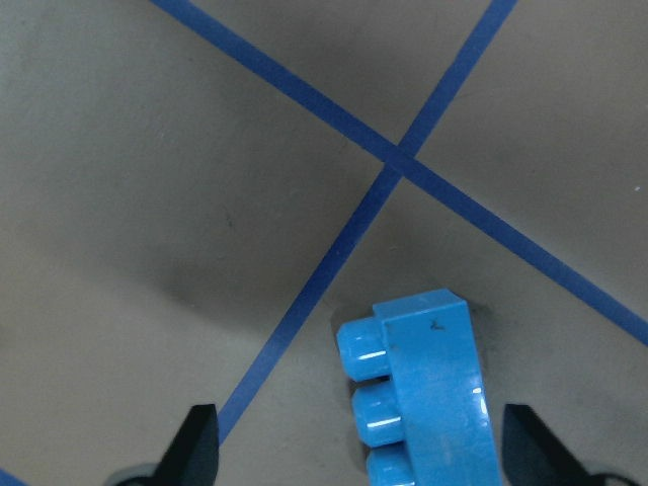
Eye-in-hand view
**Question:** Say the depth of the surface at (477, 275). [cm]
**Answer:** 22.3 cm.

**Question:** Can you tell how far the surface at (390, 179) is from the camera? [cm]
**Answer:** 21.7 cm.

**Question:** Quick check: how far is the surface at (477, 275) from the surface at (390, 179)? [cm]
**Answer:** 6.1 cm.

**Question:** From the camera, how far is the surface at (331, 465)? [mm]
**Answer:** 235 mm.

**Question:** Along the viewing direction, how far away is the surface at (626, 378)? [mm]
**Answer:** 234 mm.

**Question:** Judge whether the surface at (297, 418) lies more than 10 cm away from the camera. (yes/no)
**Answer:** Yes.

